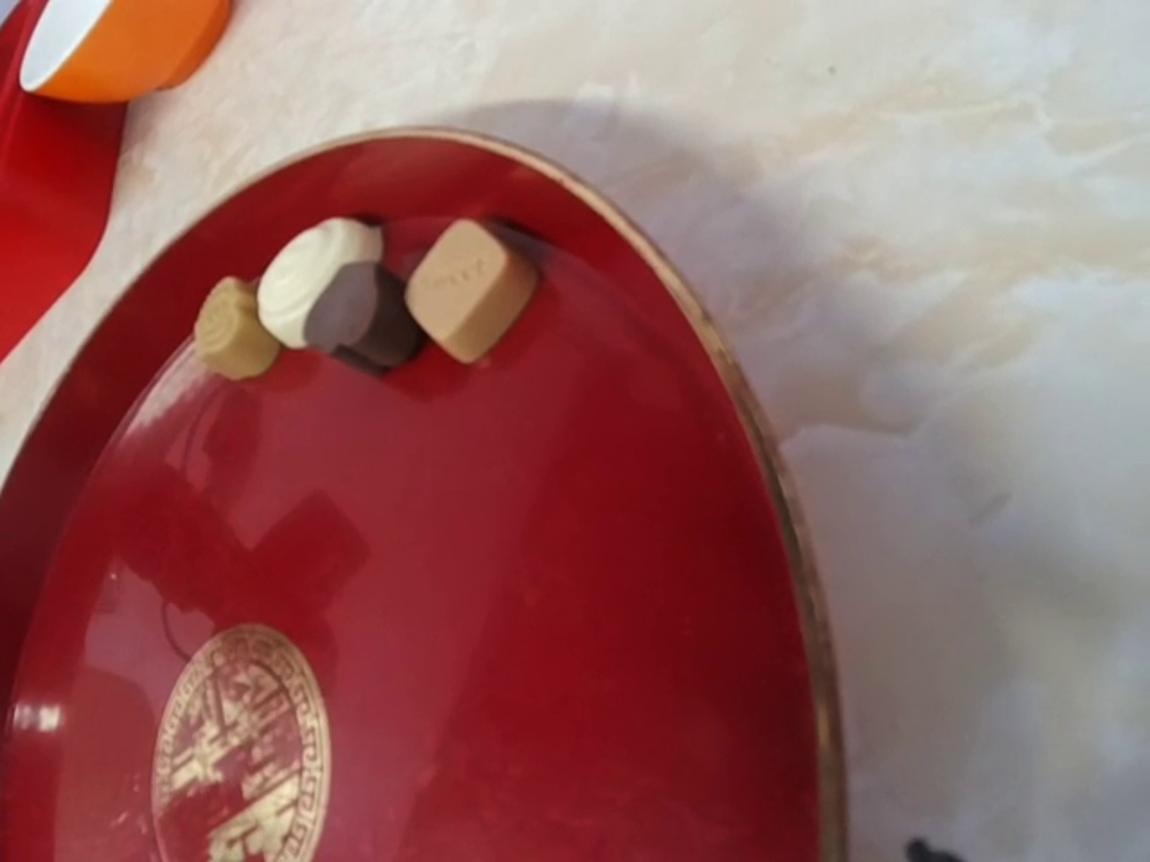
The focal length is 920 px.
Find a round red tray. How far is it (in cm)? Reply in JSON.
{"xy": [441, 609], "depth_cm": 17.6}
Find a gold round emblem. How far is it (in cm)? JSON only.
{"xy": [241, 767], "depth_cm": 19.6}
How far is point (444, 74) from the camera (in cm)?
24.5
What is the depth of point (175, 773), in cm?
21.2
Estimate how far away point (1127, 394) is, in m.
0.117
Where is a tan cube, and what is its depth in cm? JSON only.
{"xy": [473, 286], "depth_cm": 18.7}
